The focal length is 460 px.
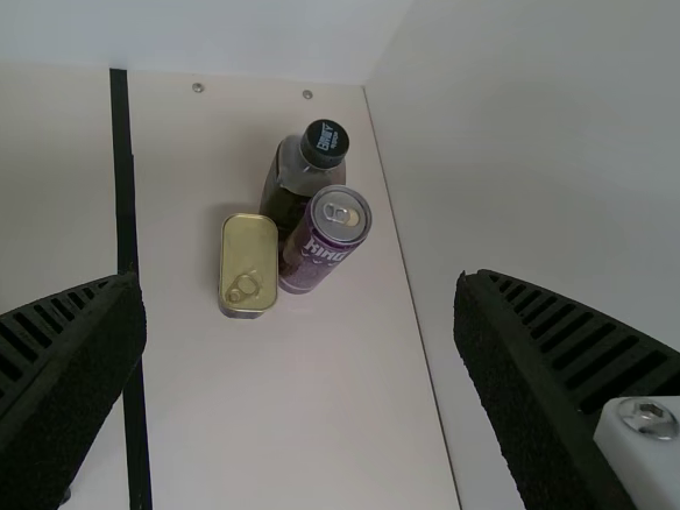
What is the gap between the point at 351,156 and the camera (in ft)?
1.96

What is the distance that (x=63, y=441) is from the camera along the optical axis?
0.08 meters

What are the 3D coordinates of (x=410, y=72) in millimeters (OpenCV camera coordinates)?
(82, -214, 538)

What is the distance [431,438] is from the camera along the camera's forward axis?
19.66 inches

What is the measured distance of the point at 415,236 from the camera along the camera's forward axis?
1.799 ft

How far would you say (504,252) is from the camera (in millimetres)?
417

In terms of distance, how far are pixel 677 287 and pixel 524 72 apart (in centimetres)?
20.6

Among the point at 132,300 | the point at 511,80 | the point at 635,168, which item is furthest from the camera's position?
the point at 511,80

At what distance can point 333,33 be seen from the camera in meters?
0.55

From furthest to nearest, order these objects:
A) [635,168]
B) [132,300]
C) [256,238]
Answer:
[256,238] → [635,168] → [132,300]

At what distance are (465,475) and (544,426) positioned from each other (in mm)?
471

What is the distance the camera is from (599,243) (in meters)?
0.33

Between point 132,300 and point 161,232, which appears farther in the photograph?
point 161,232

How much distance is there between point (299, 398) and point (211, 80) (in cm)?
39.4

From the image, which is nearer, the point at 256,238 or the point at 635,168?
the point at 635,168

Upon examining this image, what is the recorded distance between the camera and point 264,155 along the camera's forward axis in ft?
1.81

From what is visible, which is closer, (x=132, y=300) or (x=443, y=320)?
(x=132, y=300)

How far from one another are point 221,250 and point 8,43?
31.6 centimetres

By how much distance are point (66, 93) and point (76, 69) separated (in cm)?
3.5

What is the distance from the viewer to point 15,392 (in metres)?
0.07

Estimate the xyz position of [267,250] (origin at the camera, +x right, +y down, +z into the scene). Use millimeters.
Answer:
(-73, -4, 460)

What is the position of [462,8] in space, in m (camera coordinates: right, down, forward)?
(0.120, -0.240, 0.445)
